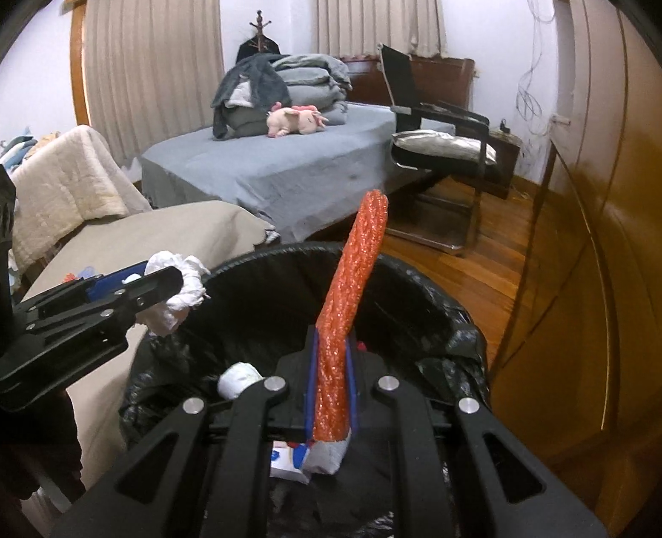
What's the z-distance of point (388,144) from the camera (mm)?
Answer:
Estimated at 1152 mm.
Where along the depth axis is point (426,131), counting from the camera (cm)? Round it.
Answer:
Approximately 108 cm.
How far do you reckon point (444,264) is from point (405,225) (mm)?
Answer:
About 315 mm, straight-line.
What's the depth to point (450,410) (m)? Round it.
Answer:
The camera is 0.07 m from point (450,410).
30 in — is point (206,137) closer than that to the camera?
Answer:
no
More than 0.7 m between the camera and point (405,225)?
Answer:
yes
